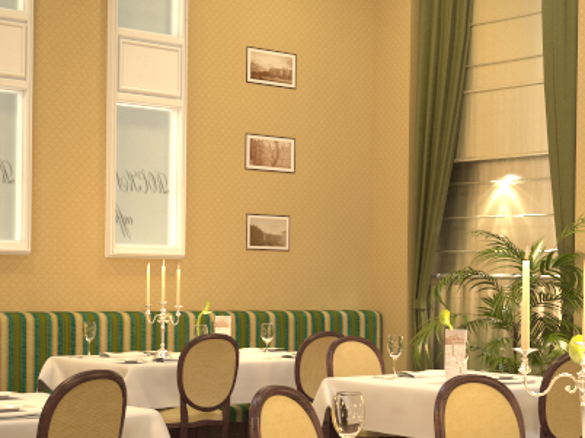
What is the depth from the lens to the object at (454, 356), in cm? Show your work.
Edges: (456, 328), (456, 376)
Real size across the view ≈ 25.0 cm
Apparent size = 376 - 328 = 48 px
Focal length ≈ 1290 px
Distance = focal length · real size / apparent size = 1290 · 25.0 / 48 = 671.9 cm
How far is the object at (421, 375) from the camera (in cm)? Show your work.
Edges: (397, 375), (445, 375)
Real size across the view ≈ 26.1 cm
Apparent size = 445 - 397 = 48 px
Distance = focal length · real size / apparent size = 1290 · 26.1 / 48 = 701.4 cm
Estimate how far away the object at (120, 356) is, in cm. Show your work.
Edges: (101, 356), (144, 356)
Real size across the view ≈ 28.3 cm
Apparent size = 144 - 101 = 43 px
Distance = focal length · real size / apparent size = 1290 · 28.3 / 43 = 849.0 cm
